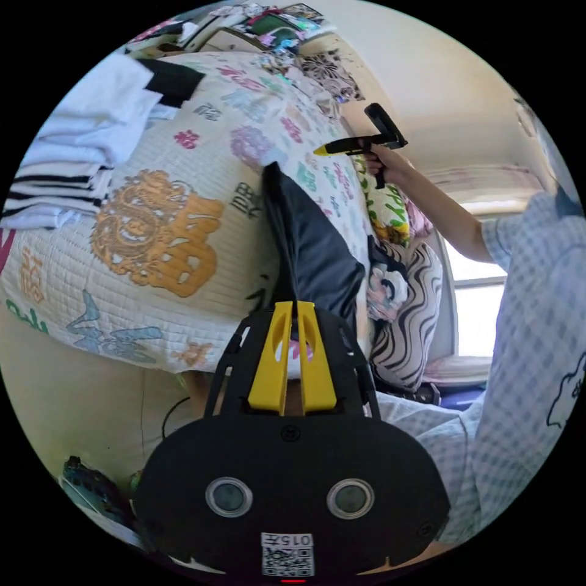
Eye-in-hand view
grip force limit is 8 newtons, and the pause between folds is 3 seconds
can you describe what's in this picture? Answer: a fisheye view from a black gripper with yellow jaws shows a bed with a colorful patterned cover, stacked white clothes, a dark item in front, and a person in a checked top holding another gripper.
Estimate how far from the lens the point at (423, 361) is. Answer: ~75.3 centimetres
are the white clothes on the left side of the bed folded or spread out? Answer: folded in a stack
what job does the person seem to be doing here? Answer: they seem to be using hand-held grippers to handle or fold a dark piece of fabric on the bed.
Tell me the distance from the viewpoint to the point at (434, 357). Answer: ~106.9 centimetres
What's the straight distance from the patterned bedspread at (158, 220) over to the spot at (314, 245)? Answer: ~36.0 centimetres
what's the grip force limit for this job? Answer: 8 newtons
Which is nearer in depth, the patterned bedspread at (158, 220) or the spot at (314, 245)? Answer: The patterned bedspread
